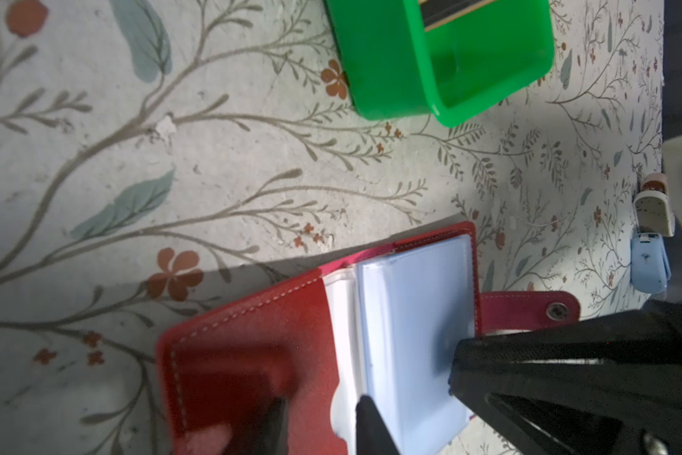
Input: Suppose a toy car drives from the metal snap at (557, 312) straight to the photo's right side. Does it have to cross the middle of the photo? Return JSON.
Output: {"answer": "no"}
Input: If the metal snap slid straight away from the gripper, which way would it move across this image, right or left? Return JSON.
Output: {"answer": "right"}
